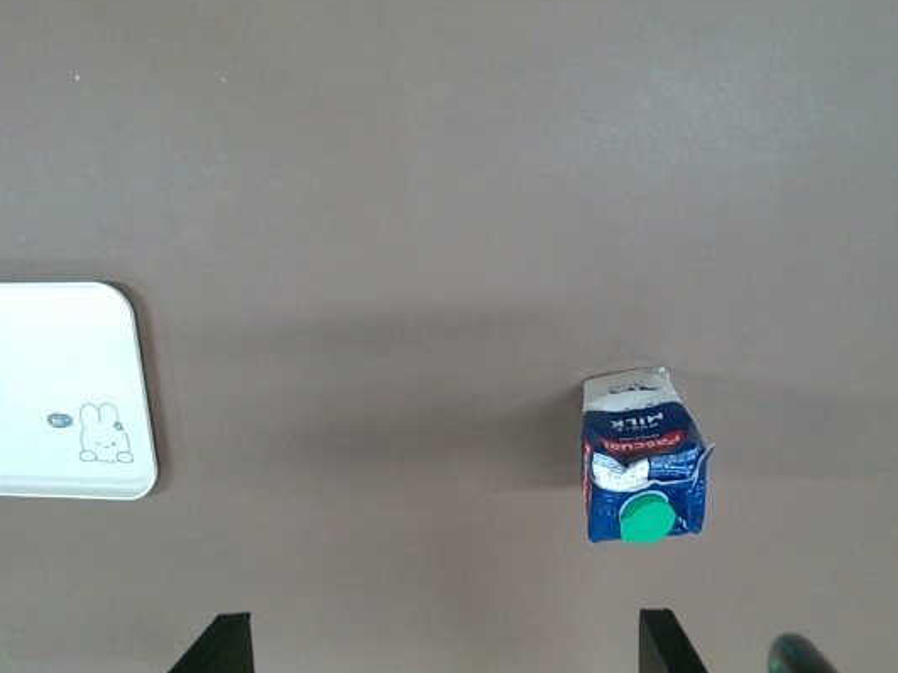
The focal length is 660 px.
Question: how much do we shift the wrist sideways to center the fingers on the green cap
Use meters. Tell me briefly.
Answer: From here, 0.109 m right.

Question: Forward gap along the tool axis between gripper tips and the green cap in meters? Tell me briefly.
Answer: About 0.226 m, forward only.

